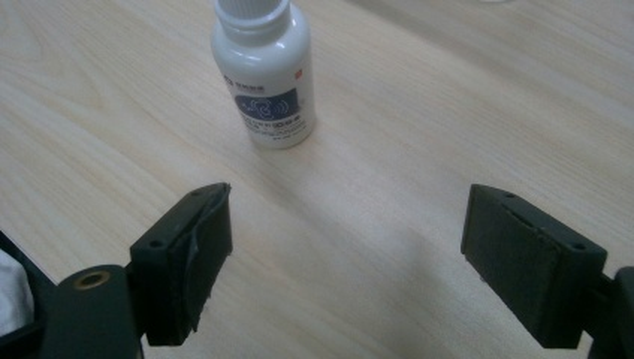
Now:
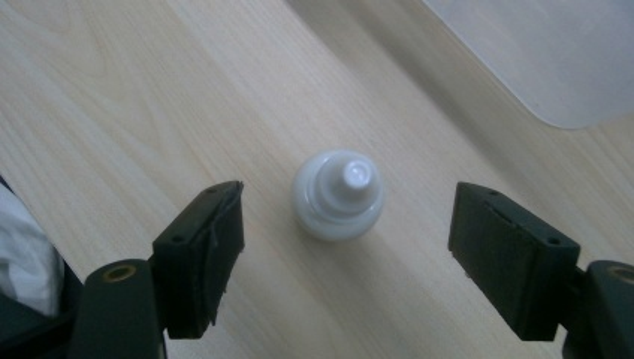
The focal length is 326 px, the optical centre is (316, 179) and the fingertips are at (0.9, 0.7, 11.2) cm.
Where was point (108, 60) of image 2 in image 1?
[45, 45]
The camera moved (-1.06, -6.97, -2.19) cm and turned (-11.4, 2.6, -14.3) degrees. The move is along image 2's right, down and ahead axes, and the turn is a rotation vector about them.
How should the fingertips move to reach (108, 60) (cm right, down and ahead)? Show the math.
Match in image 1: (45, 45)
Lens distortion: small
Corrected for the turn = (45, 45) rotated by (11.4, -2.6, 14.3) degrees = (37, -127)
Parallax in y = -127 - 60 = -187 px
Pixels from centre = -127 - 179 = -306 px
Depth = (focal length · move down - pixels from centre · move ahead) / parallax = (326 · (-6.97) - (-306) · (-2.19)) / (-187) = (-2272.22 - 670.14) / (-187) = -2942.36 / (-187) = 15.7 cm
Right of the camera = (x - centre x) · depth / focal length = (108 - 316) · 15.7 / 326 = -10.0 cm
Down from the camera = (y - centre y) · depth / focal length = (60 - 179) · 15.7 / 326 = -5.7 cm
Offset = (right, down, depth) - fingertips = (-10.0, -5.7, 15.7) - (0.9, 0.7, 11.2) = (-10.9, -6.4, 4.5) cm
Between the fingers? no
